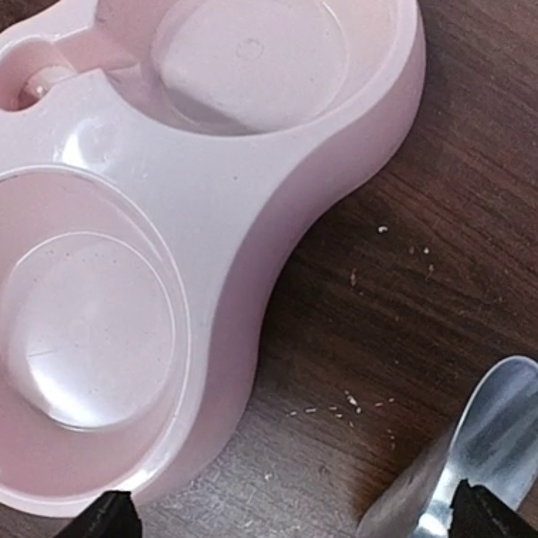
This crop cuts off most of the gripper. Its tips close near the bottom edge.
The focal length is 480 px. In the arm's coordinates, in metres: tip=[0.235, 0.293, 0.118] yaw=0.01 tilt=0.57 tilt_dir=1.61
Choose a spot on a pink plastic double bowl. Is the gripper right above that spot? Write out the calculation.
Pink plastic double bowl: at (171, 121)
Where the gripper would land: (298, 427)
Error right in the image ~ -0.046 m
Error up in the image ~ 0.120 m
Image right, in the arm's axes = (cos(yaw), sin(yaw)) = (cos(0.01), sin(0.01)) = (1.000, 0.010)
Image up, in the arm's axes = (-sin(yaw), cos(yaw)) = (-0.010, 1.000)
Move = error right * image right + error up * image up = -0.046 * (1.000, 0.010) + 0.120 * (-0.010, 1.000) = (-0.047, 0.120) m
Goal = tip + move = (0.235, 0.293) + (-0.047, 0.120) = (0.188, 0.413) m
Length of the move = sqrt((-0.047)**2 + 0.120**2) = 0.129 m
Lined up (within 0.02 m)? 0.129 >= 0.02, so no
